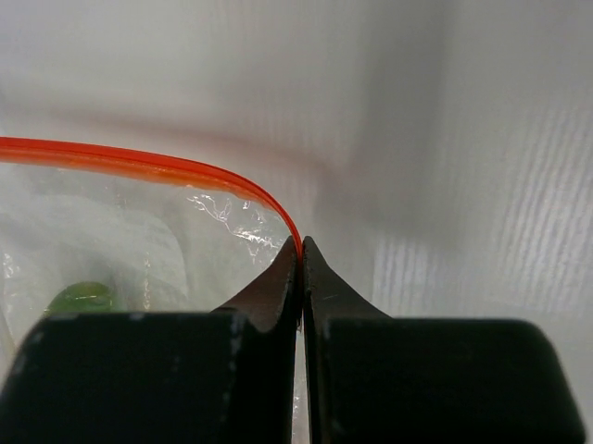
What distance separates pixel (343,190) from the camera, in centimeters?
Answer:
16.1 centimeters
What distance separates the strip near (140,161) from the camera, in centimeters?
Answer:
19.3 centimeters
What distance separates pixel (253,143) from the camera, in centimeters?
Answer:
16.9 centimeters
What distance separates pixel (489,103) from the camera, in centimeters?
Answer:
12.9 centimeters
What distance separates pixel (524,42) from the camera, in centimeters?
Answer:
11.9 centimeters
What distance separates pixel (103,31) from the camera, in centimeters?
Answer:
17.8 centimeters
